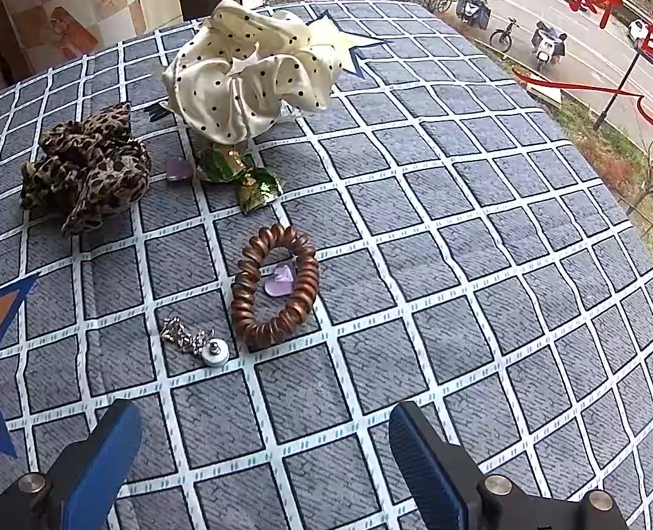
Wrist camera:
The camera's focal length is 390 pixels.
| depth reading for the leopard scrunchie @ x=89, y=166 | 183 mm |
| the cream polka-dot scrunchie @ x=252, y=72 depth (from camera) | 182 mm |
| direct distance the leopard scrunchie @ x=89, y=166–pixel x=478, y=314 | 226 mm |
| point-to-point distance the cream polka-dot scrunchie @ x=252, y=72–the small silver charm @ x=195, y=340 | 138 mm |
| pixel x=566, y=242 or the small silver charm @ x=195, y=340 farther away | pixel x=566, y=242 |
